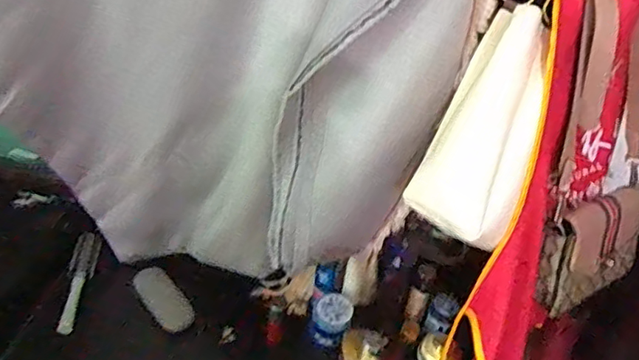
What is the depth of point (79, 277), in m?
1.03
